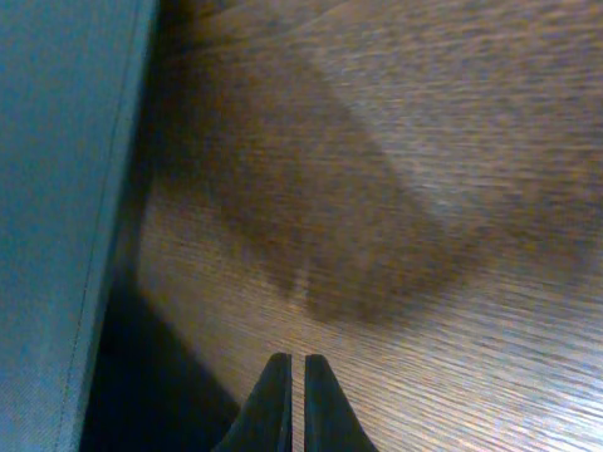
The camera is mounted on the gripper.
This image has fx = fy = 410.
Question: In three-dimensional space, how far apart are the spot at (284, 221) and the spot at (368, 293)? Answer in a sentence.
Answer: The 3D distance between the spot at (284, 221) and the spot at (368, 293) comes to 1.1 in.

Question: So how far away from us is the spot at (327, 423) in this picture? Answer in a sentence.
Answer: The depth of the spot at (327, 423) is 2.4 in.

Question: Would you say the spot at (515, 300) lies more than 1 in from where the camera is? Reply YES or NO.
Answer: YES.

